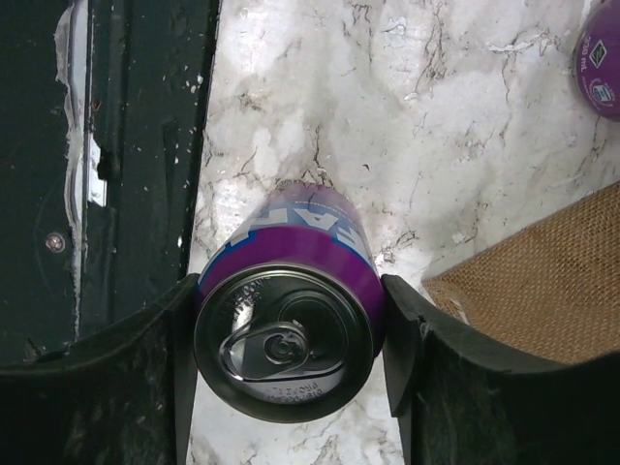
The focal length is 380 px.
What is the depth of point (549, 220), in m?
0.206
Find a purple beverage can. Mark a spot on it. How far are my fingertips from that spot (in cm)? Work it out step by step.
Where the fingertips would meet: at (294, 281), depth ≈ 14.9 cm
Purple beverage can: at (289, 333), depth ≈ 11.1 cm
Ahead = object depth − fingertip depth = 11.1 − 14.9 = -3.8 cm
Right of the fingertips ≈ 0.0 cm
Down from the fingertips ≈ 1.1 cm
Total distance = √(ahead² + right² + down²) = √((-3.8)² + 0.0² + 1.1²) = 4.0 cm
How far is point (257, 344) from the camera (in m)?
0.112
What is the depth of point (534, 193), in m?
0.208
